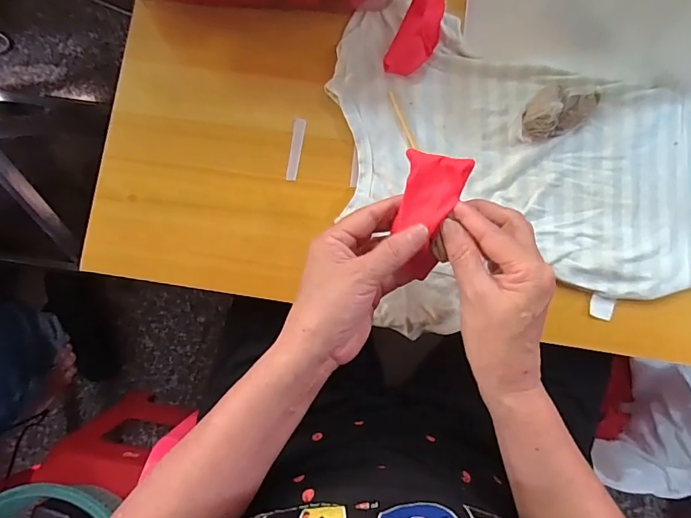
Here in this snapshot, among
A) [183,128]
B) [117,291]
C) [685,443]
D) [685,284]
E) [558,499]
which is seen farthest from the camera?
[117,291]

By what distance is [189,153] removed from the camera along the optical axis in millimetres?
428

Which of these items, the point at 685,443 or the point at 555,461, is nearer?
the point at 555,461

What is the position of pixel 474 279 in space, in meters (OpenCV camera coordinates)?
(0.086, 0.014, 0.293)

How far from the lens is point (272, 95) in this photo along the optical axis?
43.7 centimetres

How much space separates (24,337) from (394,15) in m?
0.600

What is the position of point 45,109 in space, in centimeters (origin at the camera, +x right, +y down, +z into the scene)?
(-65.6, -32.6, 97.7)

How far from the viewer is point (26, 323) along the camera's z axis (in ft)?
1.933

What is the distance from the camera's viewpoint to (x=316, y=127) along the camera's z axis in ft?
1.373

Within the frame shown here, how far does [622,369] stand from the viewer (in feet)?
2.589

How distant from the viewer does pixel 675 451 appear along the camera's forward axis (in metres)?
0.620

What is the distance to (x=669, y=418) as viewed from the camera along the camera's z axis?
2.277 feet

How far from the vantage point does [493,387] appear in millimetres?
294

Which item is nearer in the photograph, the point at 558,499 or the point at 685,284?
the point at 558,499

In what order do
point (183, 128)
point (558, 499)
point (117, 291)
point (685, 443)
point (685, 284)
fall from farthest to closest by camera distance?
point (117, 291), point (685, 443), point (183, 128), point (685, 284), point (558, 499)

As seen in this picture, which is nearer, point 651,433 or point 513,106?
point 513,106

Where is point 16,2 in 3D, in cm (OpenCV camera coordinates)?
(-74.4, -58.0, 101.3)

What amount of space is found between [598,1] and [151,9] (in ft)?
1.385

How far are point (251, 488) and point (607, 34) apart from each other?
0.480 m

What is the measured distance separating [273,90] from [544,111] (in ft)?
0.823

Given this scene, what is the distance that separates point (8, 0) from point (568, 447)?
53.61 inches

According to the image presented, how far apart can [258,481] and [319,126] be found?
0.305 m

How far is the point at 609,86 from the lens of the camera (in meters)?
0.396
